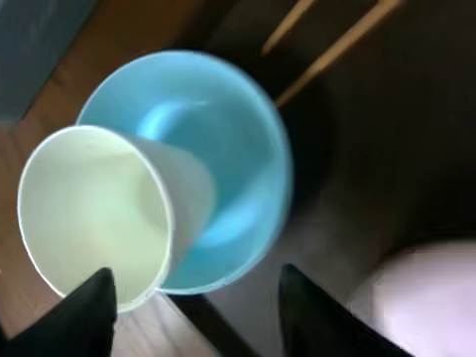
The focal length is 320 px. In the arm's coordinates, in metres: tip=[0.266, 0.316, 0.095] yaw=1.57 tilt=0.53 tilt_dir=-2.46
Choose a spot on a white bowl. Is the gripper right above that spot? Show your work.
White bowl: pixel (89, 212)
Where the gripper would land: (242, 240)
Offset right in the picture ~ -0.067 m
Offset up in the picture ~ 0.016 m
Picture right, in the arm's axes = (cos(yaw), sin(yaw)) = (cos(1.57), sin(1.57)) = (0.001, 1.000)
Picture up, in the arm's axes = (-sin(yaw), cos(yaw)) = (-1.000, 0.001)
Move = offset right * picture right + offset up * picture up = -0.067 * (0.001, 1.000) + 0.016 * (-1.000, 0.001) = (-0.016, -0.067) m
Goal = tip + move = (0.266, 0.316) + (-0.016, -0.067) = (0.250, 0.249) m
Length of the move = sqrt((-0.016)**2 + (-0.067)**2) = 0.069 m
Lined up (within 0.02 m)? 0.069 >= 0.02, so no
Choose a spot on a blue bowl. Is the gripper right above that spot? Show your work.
Blue bowl: pixel (223, 130)
Where the gripper would land: (242, 240)
Offset right in the picture ~ -0.014 m
Offset up in the picture ~ 0.060 m
Picture right, in the arm's axes = (cos(yaw), sin(yaw)) = (cos(1.57), sin(1.57)) = (0.001, 1.000)
Picture up, in the arm's axes = (-sin(yaw), cos(yaw)) = (-1.000, 0.001)
Move = offset right * picture right + offset up * picture up = -0.014 * (0.001, 1.000) + 0.060 * (-1.000, 0.001) = (-0.060, -0.014) m
Goal = tip + move = (0.266, 0.316) + (-0.060, -0.014) = (0.206, 0.302) m
Length of the move = sqrt((-0.060)**2 + (-0.014)**2) = 0.062 m
Lined up (within 0.02 m)? 0.062 >= 0.02, so no
